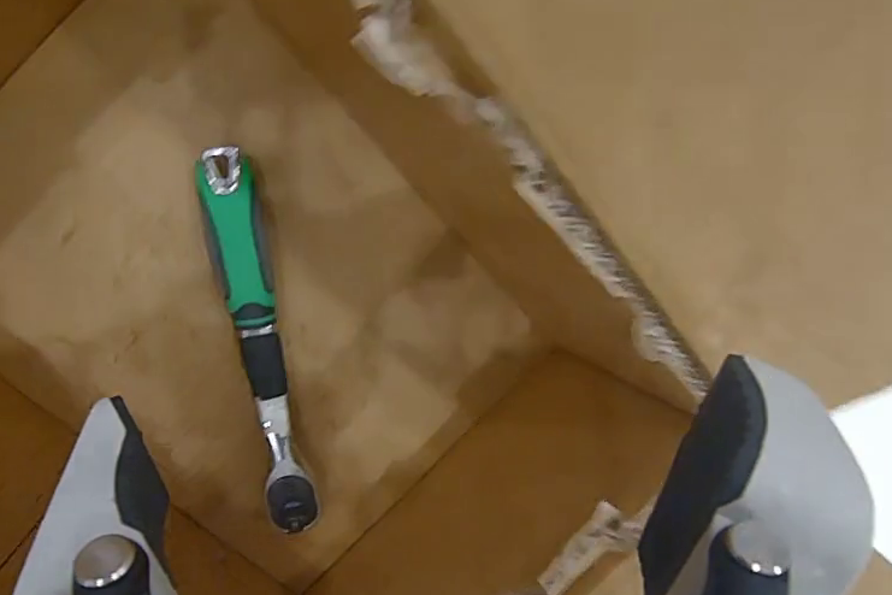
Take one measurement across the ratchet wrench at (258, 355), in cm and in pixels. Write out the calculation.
True size ≈ 20.3 cm
Opposite edges: (219, 146), (292, 534)
Size in the image = √((292 − 219)² + (534 − 146)²) = 395 px
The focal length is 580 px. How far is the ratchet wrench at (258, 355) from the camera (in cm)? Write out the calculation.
Depth = focal length × true size / size in the image = 580 × 20.3 / 395 = 29.8 cm
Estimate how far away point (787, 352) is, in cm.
18.4
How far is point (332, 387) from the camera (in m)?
0.33
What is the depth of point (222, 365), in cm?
30.9
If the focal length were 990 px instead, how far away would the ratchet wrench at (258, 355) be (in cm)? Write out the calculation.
Depth = focal length × true size / size in the image = 990 × 20.3 / 395 = 50.9 cm
